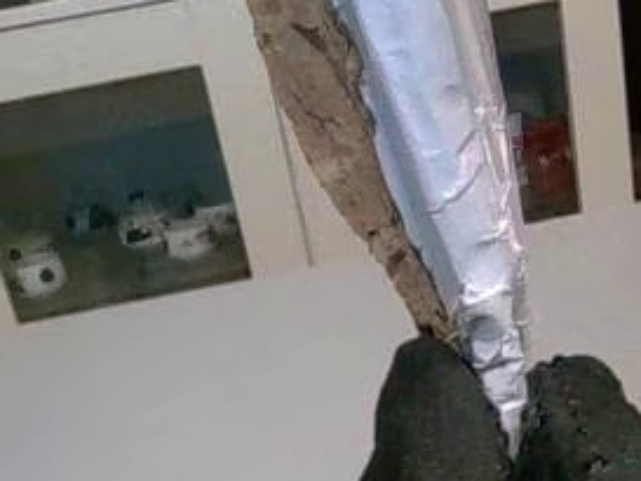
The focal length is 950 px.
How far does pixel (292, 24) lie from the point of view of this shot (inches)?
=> 4
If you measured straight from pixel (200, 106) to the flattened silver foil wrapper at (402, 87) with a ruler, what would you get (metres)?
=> 0.86
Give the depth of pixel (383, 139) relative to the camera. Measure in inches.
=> 4
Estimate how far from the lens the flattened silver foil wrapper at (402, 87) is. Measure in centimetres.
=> 10
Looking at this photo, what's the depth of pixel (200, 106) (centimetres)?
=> 94
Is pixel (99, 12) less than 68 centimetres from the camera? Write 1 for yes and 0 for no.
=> 0
